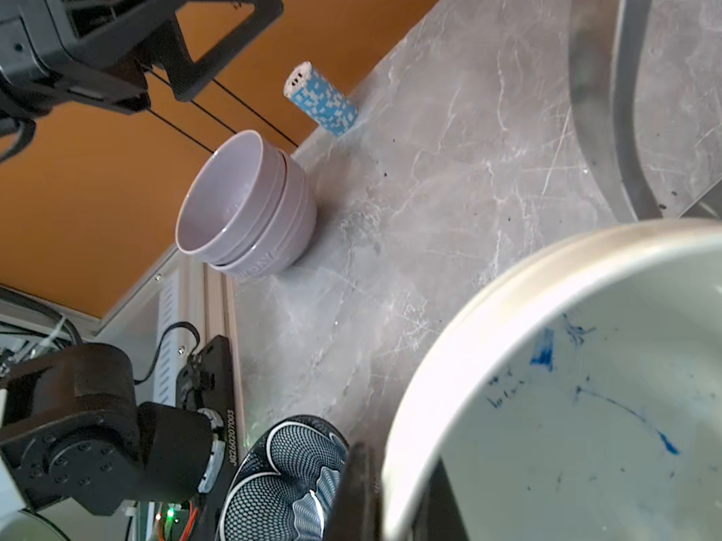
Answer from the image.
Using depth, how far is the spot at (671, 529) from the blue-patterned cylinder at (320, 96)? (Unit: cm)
around 40.9 cm

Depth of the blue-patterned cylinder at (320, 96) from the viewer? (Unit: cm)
around 44.0 cm

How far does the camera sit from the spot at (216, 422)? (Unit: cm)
around 40.9 cm

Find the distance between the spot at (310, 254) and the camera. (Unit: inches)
around 17.1 in

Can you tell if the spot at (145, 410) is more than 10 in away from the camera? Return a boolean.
true

